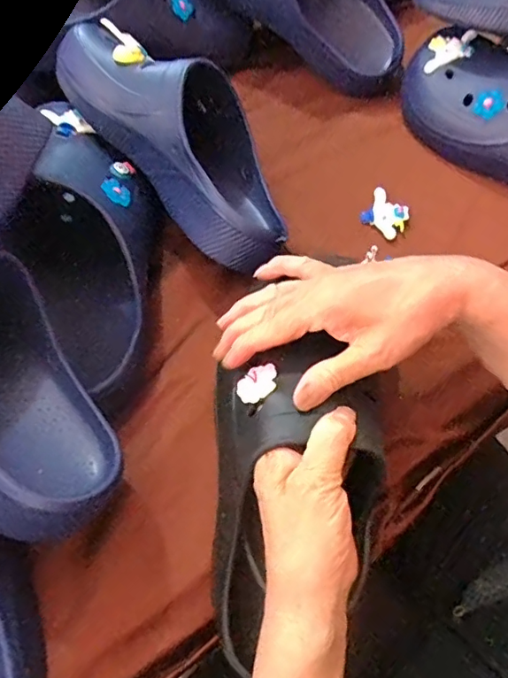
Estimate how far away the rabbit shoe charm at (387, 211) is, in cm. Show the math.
Edge pixels: (368, 209), (403, 233)
True size ≈ 3.9 cm
Size in the image = √((403 − 368)² + (233 − 209)²) = 42 px
Focal length ≈ 520 px
Depth = focal length × true size ÷ size in the image = 520 × 3.9 ÷ 42 = 48.3 cm
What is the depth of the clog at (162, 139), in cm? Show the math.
Edge pixels: (78, 24), (278, 252)
True size ≈ 26.6 cm
Size in the image = √((278 − 78)² + (252 − 24)²) = 303 px
Depth = focal length × true size ÷ size in the image = 520 × 26.6 ÷ 303 = 45.7 cm
